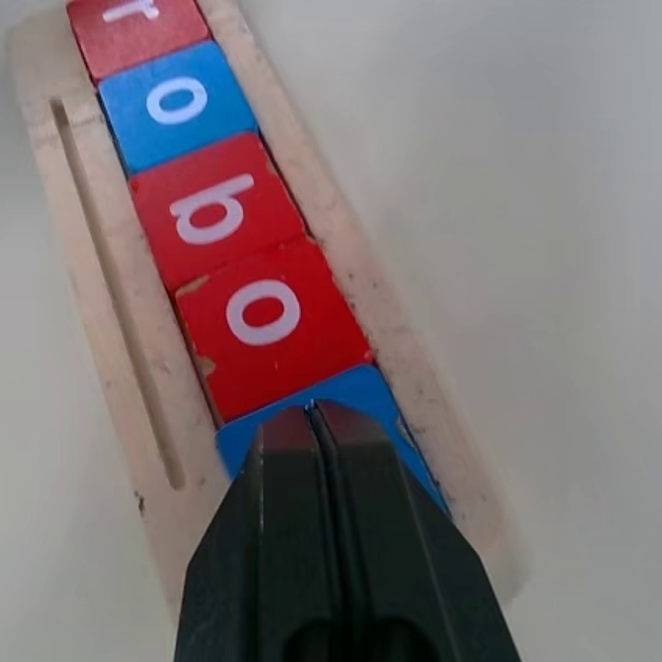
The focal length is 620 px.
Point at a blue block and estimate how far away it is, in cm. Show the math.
Pixel: (175, 105)
Endpoints: (111, 128), (237, 83)
Size in pixels = √((237 - 111)² + (128 - 83)²) = 134 px
Physical size ≈ 3.3 cm
Distance from the camera = focal length × physical size / size in pixels = 620 × 3.3 / 134 = 15.3 cm
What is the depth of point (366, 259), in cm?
13.5
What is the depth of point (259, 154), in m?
0.144
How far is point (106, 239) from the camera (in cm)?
14.4
